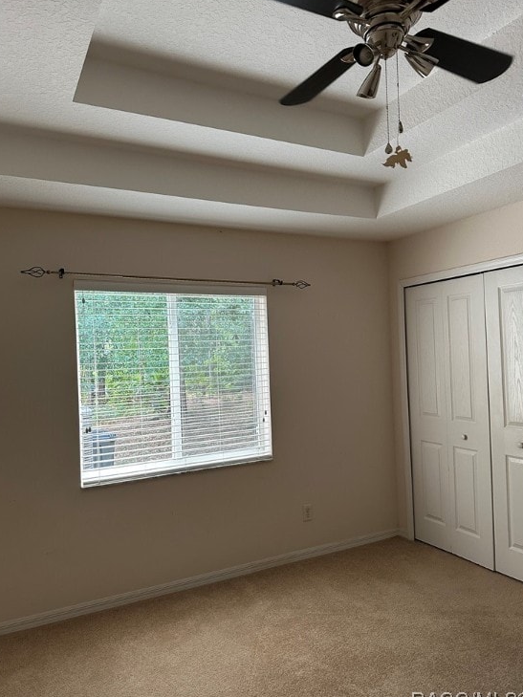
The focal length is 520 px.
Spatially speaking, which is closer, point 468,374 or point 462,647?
point 462,647

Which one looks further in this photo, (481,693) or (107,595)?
(107,595)

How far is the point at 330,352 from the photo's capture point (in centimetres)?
398

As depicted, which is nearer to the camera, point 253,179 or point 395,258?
point 253,179

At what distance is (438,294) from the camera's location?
3818 millimetres

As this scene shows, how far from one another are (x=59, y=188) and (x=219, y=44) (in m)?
1.12

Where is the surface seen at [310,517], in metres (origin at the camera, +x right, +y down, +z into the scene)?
(0.36, 1.26, 3.84)

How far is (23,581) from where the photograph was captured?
9.58 feet

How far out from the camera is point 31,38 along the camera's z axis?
5.59ft

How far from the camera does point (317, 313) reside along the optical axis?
12.9ft

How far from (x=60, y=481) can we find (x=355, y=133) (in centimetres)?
258

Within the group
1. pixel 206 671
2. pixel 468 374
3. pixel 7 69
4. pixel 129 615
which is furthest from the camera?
pixel 468 374

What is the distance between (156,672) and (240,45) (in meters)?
2.82

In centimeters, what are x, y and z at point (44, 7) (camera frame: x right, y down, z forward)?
(-64, -101, 155)

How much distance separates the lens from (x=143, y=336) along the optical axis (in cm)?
331

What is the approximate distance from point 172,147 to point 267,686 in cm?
264

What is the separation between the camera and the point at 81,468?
10.2 ft

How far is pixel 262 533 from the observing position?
12.0 feet

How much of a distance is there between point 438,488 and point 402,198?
2129mm

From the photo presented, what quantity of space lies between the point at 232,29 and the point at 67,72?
0.64 meters

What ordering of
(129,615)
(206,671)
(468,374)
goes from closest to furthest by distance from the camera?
(206,671)
(129,615)
(468,374)

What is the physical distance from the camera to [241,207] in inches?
122

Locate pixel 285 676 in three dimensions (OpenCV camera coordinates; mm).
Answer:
(111, 1520, 2380)
